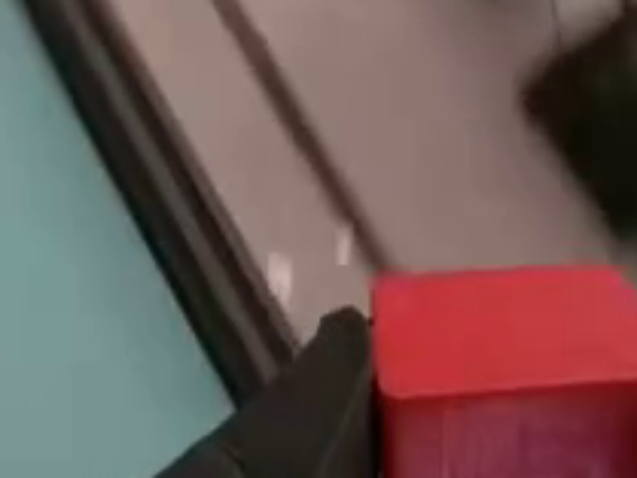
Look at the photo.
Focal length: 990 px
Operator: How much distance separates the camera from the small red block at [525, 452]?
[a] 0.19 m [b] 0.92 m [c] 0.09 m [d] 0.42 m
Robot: [c] 0.09 m
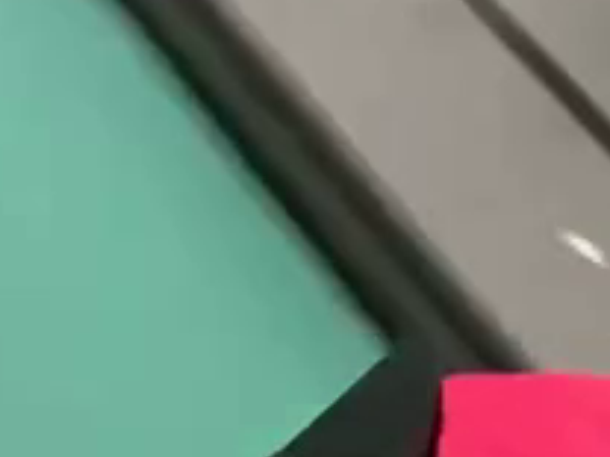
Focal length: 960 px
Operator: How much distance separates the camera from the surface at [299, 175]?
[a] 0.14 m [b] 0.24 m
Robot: [b] 0.24 m
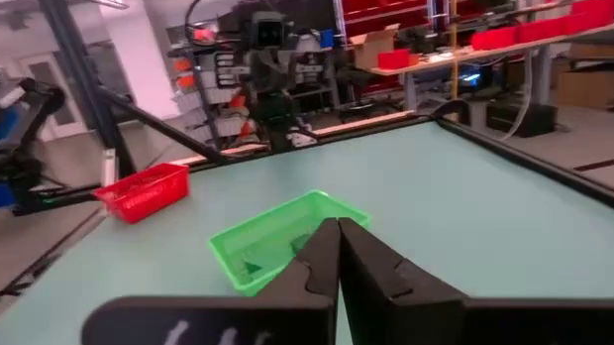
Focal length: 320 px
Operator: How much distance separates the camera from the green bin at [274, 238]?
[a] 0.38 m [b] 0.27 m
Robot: [a] 0.38 m
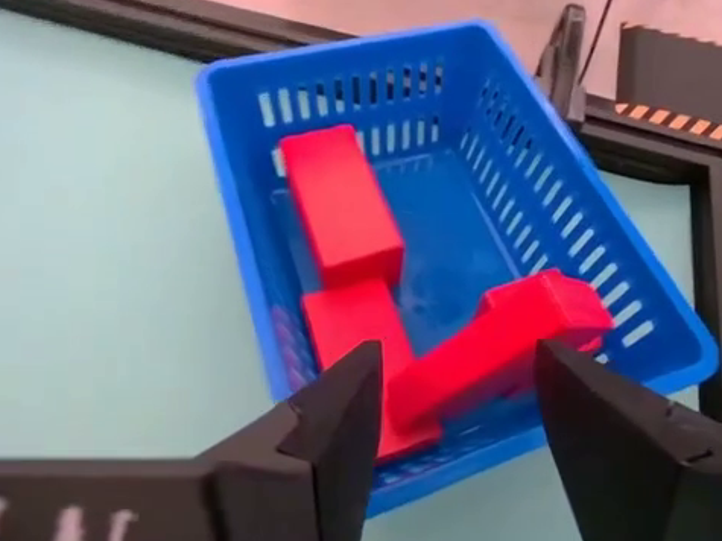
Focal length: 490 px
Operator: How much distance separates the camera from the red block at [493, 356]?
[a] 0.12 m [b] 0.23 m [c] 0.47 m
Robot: [a] 0.12 m
